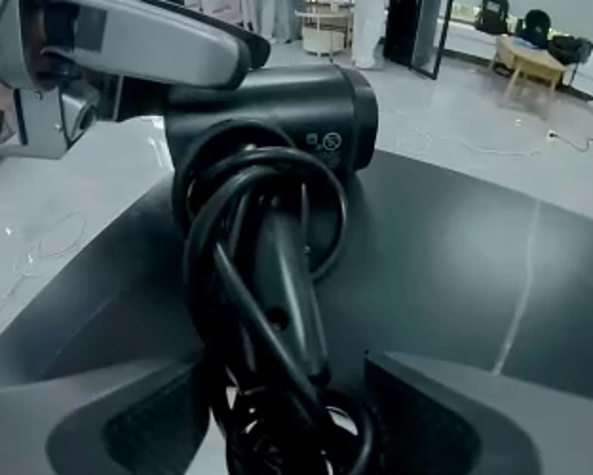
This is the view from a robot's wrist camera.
<question>Which one is closer to the lens, the spot at pixel (x=487, y=107) or the spot at pixel (x=103, y=21), in this image?</question>
<answer>the spot at pixel (x=103, y=21)</answer>
<question>What distance is the spot at pixel (x=487, y=37) from the camera at? Give it in cm. No need to be exact.</question>
<answer>around 258 cm</answer>
<question>Say whether the spot at pixel (x=531, y=154) is located less than 400 cm from the camera that shot this. Yes or no?</question>
<answer>yes</answer>
<question>Estimate how far from the lens the spot at pixel (x=519, y=95) is. Give it in cm. No need to be exact.</question>
<answer>around 229 cm</answer>
<question>Range to the spot at pixel (x=525, y=147)? Give it in cm. No need to be exact.</question>
<answer>around 169 cm</answer>
<question>the spot at pixel (x=160, y=143) further than 400 cm from cam
Yes or no?</question>
<answer>no</answer>
